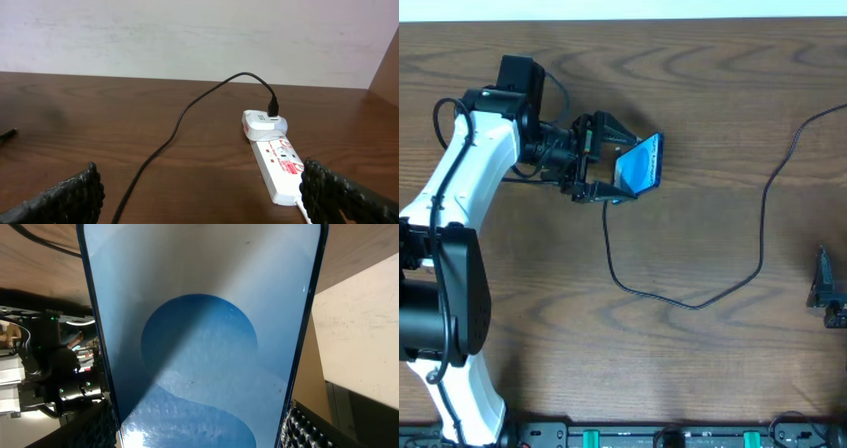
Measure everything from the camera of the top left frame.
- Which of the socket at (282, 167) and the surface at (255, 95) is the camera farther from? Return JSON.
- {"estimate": "surface at (255, 95)"}
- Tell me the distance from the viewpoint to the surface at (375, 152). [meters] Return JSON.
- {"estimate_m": 0.372}
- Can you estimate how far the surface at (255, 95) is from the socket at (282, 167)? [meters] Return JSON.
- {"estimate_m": 0.289}
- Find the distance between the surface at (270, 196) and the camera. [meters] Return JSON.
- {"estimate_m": 0.280}
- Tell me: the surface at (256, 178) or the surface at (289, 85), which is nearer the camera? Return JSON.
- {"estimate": "surface at (256, 178)"}
